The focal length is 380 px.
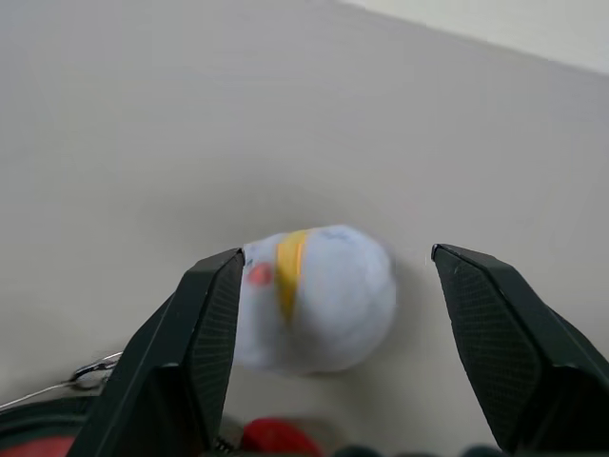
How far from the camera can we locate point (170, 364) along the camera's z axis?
0.196 ft

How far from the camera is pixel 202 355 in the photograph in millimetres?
67

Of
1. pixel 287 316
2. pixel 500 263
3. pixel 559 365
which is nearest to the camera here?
pixel 559 365

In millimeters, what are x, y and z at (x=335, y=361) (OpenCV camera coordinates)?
(12, 44, 122)

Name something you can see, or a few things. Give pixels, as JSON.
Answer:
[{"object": "yellow band", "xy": [289, 267]}]

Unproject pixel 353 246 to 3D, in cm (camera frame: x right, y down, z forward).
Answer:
(1.8, 0.6, 12.7)

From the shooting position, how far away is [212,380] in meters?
0.071

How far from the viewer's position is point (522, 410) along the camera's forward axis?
2.56 inches

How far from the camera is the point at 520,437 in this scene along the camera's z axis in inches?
2.60

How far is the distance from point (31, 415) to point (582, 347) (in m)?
0.156

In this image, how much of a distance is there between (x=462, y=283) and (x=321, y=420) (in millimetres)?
74

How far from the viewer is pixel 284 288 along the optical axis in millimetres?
118

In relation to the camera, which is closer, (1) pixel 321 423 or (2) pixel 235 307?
(2) pixel 235 307

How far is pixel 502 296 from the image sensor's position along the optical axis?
71 mm

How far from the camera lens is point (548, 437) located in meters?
0.063

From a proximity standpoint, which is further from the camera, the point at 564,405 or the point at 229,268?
the point at 229,268
